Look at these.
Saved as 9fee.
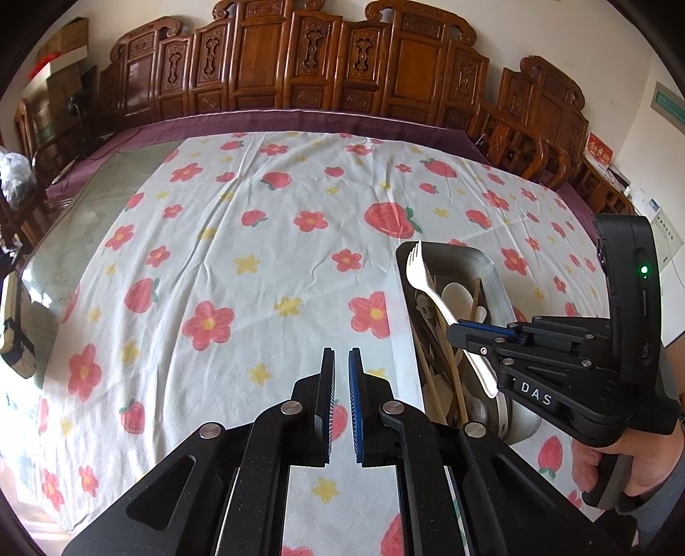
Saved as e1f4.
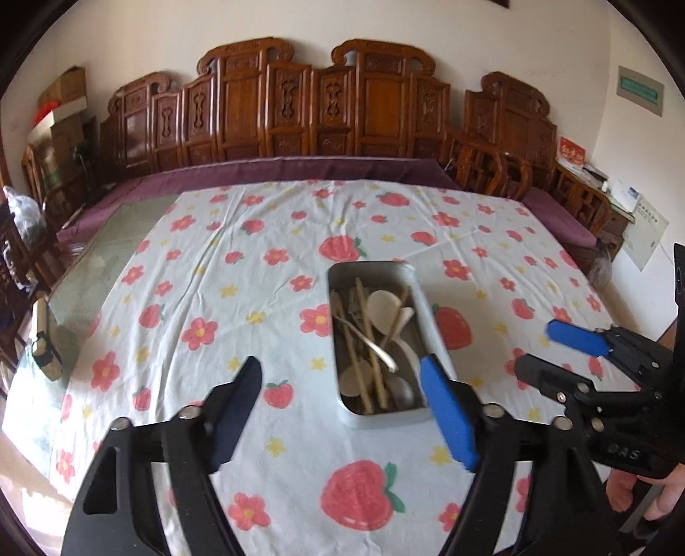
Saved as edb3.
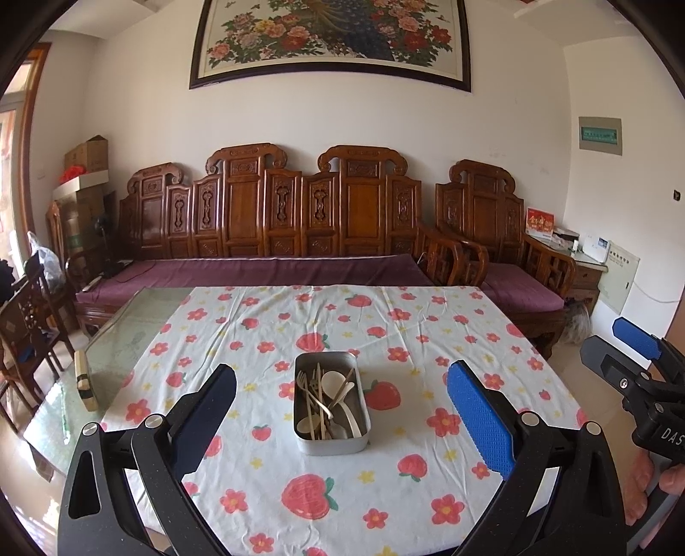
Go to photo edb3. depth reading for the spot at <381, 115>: 129 centimeters
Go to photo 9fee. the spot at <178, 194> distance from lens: 35 centimeters
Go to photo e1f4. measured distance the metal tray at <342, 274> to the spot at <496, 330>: 25 centimeters
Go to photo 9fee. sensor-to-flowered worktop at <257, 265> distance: 29 centimeters
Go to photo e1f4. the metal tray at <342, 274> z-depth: 36 centimeters
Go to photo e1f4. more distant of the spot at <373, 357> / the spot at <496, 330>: the spot at <496, 330>
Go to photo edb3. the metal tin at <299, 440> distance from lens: 35 centimeters
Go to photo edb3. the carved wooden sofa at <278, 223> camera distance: 145 centimeters
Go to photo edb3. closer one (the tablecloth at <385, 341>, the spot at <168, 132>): the tablecloth at <385, 341>
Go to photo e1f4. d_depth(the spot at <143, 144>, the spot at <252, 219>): 50 centimeters
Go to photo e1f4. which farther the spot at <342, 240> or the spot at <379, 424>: the spot at <342, 240>
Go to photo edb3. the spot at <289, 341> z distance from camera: 64 centimeters
